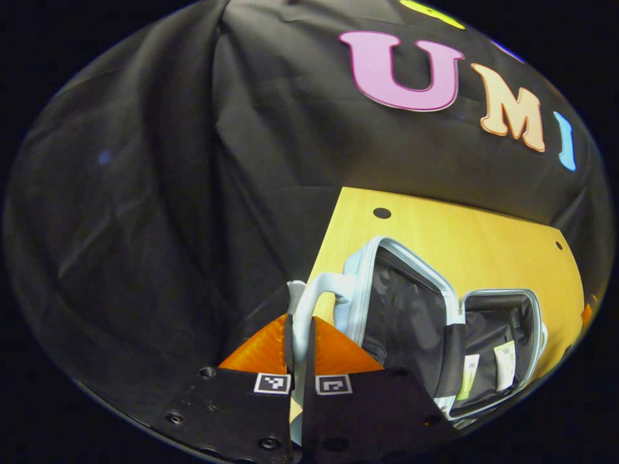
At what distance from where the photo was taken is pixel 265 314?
900 millimetres

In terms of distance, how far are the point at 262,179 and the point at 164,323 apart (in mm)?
602

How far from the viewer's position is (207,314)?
0.579m

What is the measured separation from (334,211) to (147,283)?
562mm

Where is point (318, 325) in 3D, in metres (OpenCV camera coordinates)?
(0.006, 0.066, 0.117)

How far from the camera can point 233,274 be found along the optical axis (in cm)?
74.2

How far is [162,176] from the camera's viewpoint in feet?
1.224

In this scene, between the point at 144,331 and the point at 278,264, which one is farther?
the point at 278,264

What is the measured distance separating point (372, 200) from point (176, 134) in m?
0.625

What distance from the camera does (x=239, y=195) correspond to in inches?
26.86

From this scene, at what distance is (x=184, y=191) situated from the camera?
0.454m

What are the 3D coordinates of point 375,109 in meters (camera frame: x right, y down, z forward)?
(0.186, -0.388, 0.461)

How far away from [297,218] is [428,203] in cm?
49.6

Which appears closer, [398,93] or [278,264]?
[398,93]

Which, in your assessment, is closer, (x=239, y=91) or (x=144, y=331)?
(x=144, y=331)

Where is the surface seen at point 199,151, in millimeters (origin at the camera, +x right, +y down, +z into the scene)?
(-301, -256, 471)

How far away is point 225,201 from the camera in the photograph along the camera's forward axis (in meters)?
0.644

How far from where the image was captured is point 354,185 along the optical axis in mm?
684

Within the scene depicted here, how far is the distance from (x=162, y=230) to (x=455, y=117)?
84.1 centimetres

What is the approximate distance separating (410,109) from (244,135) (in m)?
0.506

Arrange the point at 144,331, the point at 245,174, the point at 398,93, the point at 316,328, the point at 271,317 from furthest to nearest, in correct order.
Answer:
1. the point at 271,317
2. the point at 245,174
3. the point at 398,93
4. the point at 144,331
5. the point at 316,328

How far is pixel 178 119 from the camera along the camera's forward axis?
0.362 m

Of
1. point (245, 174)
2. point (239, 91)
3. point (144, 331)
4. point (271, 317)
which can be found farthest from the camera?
point (271, 317)
